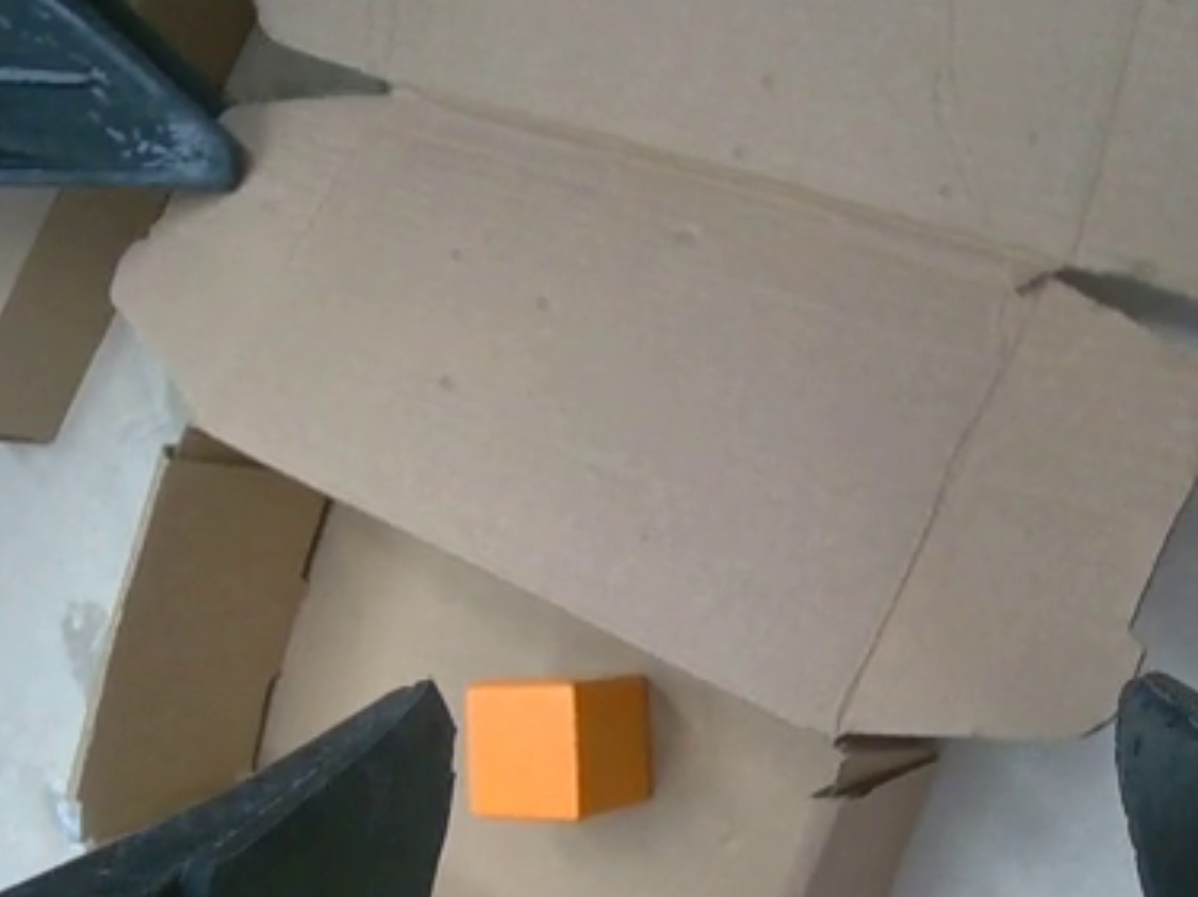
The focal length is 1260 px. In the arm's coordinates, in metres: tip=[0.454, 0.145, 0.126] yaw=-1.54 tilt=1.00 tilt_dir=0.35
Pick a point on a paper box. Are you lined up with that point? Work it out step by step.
Paper box: pixel (659, 336)
Spot straight below the gripper: (948, 679)
Offset right in the picture ≈ -0.064 m
Offset up in the picture ≈ 0.065 m
Picture right, in the arm's axes = (cos(yaw), sin(yaw)) = (cos(-1.54), sin(-1.54)) = (0.031, -1.000)
Picture up, in the arm's axes = (-sin(yaw), cos(yaw)) = (1.000, 0.031)
Move = offset right × picture right + offset up × picture up = -0.064 × (0.031, -1.000) + 0.065 × (1.000, 0.031) = (0.063, 0.066) m
New position = tip + move = (0.454, 0.145) + (0.063, 0.066) = (0.517, 0.211) m
Length of the move = √(0.063² + 0.066²) = 0.091 m
Lined up (within 0.02 m)? 0.091 ≥ 0.02, so no
